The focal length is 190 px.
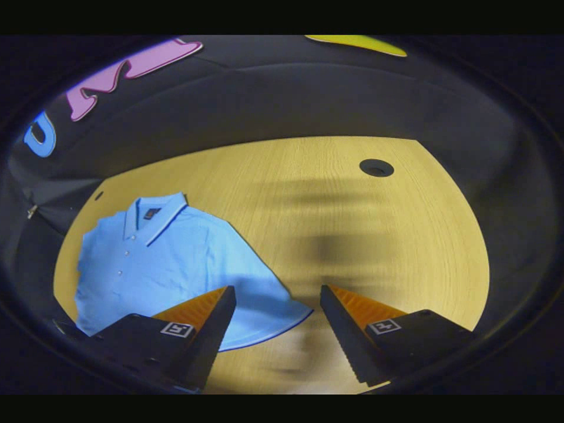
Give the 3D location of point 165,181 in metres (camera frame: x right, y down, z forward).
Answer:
(-0.257, -0.082, 0.373)

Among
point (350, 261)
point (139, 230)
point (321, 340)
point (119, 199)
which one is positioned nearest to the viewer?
point (321, 340)

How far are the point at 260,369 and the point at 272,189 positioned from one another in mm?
264

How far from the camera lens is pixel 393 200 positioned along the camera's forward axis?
242mm

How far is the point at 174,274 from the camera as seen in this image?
0.666ft

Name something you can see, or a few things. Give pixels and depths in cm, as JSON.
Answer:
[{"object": "wooden table", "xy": [309, 193], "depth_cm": 27.1}, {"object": "light blue polo shirt", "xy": [162, 265], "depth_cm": 21.4}]

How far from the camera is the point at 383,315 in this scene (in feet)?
0.274

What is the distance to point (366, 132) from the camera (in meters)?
0.368

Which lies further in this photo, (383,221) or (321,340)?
(383,221)

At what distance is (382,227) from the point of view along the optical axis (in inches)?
8.46

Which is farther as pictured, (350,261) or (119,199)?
(119,199)

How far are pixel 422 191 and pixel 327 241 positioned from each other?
19.1 cm

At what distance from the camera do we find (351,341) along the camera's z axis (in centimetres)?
7.6

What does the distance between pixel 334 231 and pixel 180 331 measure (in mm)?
197

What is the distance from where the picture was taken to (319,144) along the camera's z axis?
0.366 meters

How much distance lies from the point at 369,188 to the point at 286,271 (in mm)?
179

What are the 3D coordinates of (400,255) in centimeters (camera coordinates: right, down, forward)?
(13.7, 5.2, 18.5)

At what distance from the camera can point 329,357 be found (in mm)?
123
